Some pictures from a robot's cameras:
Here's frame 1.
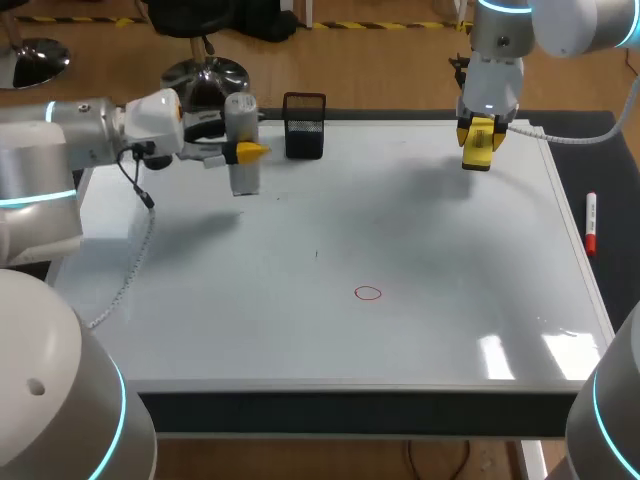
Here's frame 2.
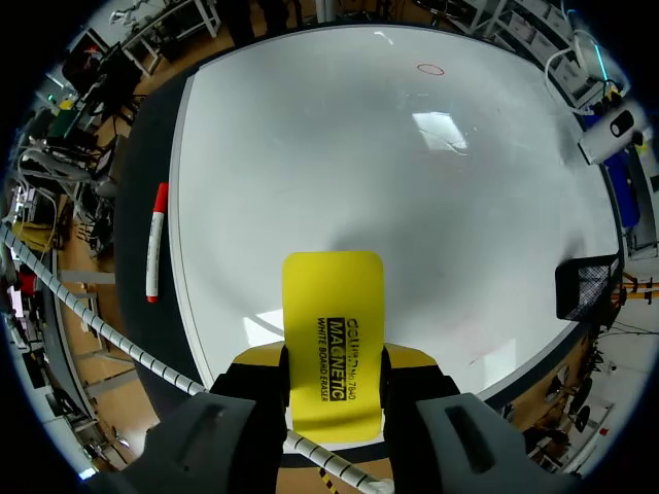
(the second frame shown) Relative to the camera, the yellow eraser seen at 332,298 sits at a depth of 9.5 cm.
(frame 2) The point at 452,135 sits 19.1 cm from the camera.
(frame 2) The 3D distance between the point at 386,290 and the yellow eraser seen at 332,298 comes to 9.5 cm.
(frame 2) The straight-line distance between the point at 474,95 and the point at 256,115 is 29.1 cm.
